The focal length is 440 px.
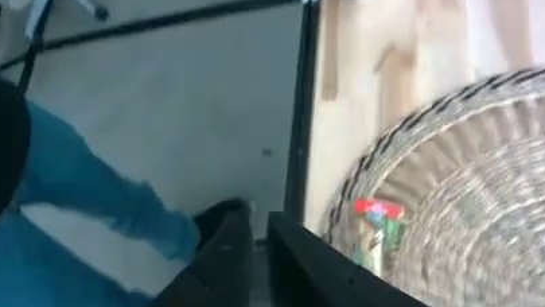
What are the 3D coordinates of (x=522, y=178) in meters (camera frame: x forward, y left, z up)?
(0.358, -0.191, -0.019)

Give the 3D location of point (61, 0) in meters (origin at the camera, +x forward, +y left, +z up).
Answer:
(2.078, 1.052, 0.762)

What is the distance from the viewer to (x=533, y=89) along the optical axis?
380 mm

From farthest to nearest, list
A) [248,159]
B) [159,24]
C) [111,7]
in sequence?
[111,7] > [159,24] > [248,159]

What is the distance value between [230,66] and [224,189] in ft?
1.478

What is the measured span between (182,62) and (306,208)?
1339 millimetres

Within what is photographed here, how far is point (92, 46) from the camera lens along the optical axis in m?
1.862

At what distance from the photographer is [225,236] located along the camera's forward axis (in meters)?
0.089

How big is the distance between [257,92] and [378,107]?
1064 millimetres

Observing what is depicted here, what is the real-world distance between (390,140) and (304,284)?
34.6 cm

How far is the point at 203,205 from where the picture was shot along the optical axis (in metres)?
1.377

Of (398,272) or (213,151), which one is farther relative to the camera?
(213,151)

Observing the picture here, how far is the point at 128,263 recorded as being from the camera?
4.351 ft

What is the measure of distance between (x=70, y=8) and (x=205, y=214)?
1385mm

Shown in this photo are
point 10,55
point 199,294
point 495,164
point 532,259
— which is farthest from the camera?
point 10,55

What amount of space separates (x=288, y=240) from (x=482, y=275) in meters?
0.305

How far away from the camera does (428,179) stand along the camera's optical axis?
381mm

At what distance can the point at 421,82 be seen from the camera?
1.373 ft

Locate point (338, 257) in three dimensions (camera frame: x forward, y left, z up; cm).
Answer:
(8.1, -1.2, -1.9)

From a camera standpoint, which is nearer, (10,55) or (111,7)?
(111,7)

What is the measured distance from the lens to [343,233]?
377mm

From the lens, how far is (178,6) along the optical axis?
1756 mm

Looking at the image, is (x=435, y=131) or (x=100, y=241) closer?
(x=435, y=131)
